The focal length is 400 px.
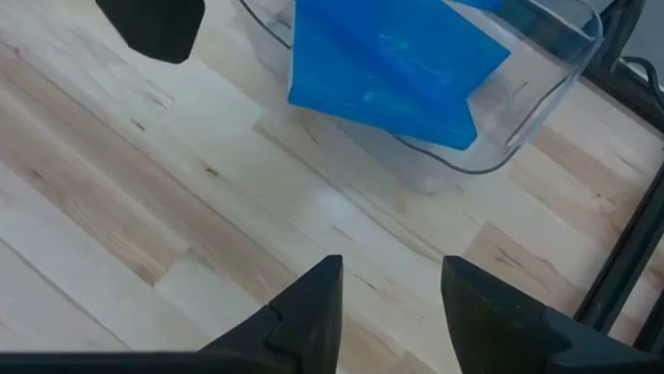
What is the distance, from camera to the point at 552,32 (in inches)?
15.33

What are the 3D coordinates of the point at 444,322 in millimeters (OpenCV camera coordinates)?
(94, 113, 323)

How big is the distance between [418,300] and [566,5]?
329 millimetres

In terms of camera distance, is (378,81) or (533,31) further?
(533,31)

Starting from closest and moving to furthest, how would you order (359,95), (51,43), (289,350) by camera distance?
(289,350)
(359,95)
(51,43)

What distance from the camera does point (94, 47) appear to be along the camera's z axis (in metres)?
0.380

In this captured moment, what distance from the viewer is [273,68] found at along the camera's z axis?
37.9 centimetres

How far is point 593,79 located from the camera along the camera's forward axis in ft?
1.247

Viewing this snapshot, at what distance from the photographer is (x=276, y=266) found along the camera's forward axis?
33.2 cm

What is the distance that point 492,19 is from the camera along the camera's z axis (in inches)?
15.70

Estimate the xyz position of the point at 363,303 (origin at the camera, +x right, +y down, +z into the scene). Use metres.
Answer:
(0.026, 0.096, 0.326)

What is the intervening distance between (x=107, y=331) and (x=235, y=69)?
246mm

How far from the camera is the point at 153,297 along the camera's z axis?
0.324 metres

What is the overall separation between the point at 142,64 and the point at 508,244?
0.369 meters

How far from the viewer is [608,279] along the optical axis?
32.5 cm

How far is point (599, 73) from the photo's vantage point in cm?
37.6

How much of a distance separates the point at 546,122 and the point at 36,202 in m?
0.458

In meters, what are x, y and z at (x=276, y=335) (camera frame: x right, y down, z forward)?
(-0.009, 0.023, 0.063)

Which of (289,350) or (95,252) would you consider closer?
(289,350)

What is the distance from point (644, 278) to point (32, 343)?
50.6cm

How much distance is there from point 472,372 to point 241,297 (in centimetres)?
26.9

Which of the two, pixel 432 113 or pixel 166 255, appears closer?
pixel 432 113

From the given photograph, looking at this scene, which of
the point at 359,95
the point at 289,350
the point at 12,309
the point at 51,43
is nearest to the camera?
the point at 289,350
